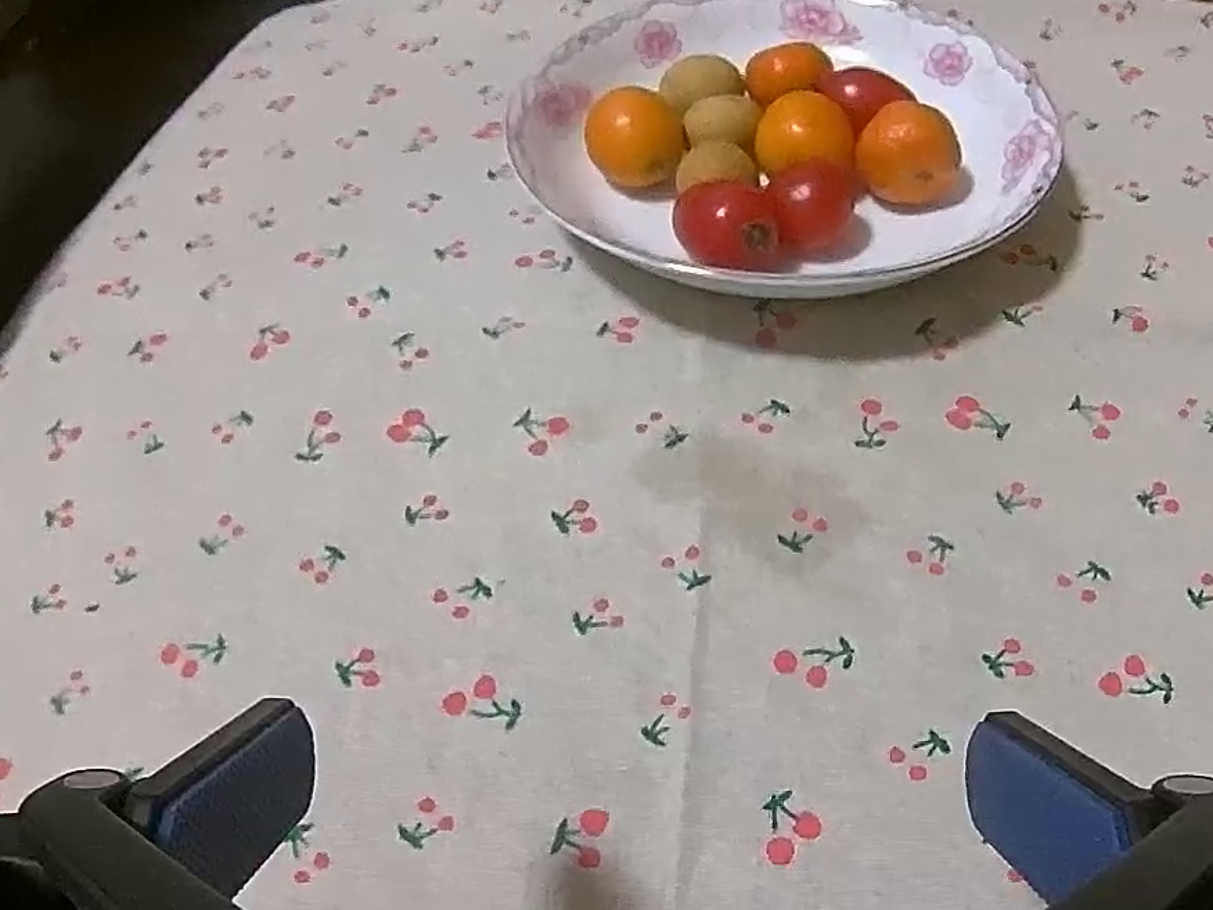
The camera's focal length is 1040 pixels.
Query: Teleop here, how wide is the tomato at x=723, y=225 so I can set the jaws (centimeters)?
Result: around 3.1 centimeters
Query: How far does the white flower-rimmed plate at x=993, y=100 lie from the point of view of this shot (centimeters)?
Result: around 34.6 centimeters
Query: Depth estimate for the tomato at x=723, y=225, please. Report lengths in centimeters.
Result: around 29.8 centimeters
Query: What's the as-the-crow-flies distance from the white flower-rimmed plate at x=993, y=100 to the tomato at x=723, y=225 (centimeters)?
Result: around 13.1 centimeters
